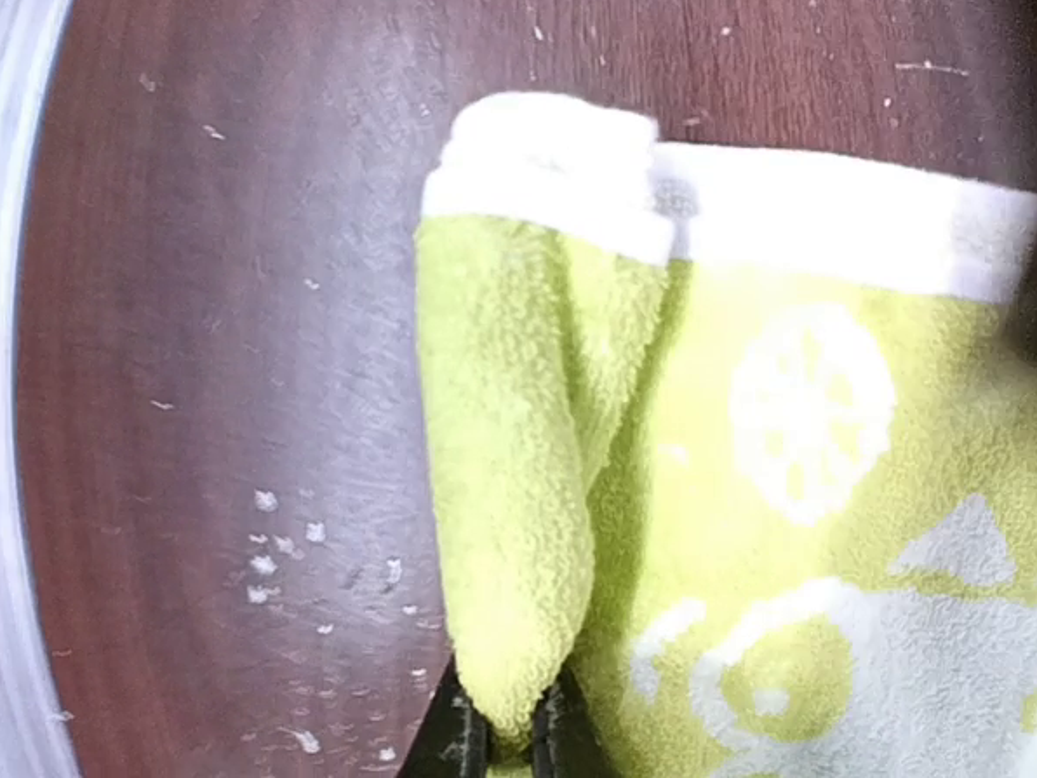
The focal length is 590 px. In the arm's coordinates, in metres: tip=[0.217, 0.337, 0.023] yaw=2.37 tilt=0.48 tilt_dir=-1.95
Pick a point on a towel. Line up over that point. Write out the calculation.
Towel: at (736, 430)
Where the gripper would land: (508, 672)
Gap right in the picture: about 0.036 m
Gap up in the picture: about 0.043 m
Picture right, in the arm's axes = (cos(yaw), sin(yaw)) = (cos(2.37), sin(2.37)) = (-0.717, 0.697)
Picture up, in the arm's axes = (-sin(yaw), cos(yaw)) = (-0.697, -0.717)
Move = gap right * picture right + gap up * picture up = 0.036 * (-0.717, 0.697) + 0.043 * (-0.697, -0.717) = (-0.056, -0.006) m
Goal = tip + move = (0.217, 0.337) + (-0.056, -0.006) = (0.161, 0.331) m
Distance to move = sqrt((-0.056)^2 + (-0.006)^2) = 0.056 m
Already lined up (within 0.02 m)? 0.056 >= 0.02, so no
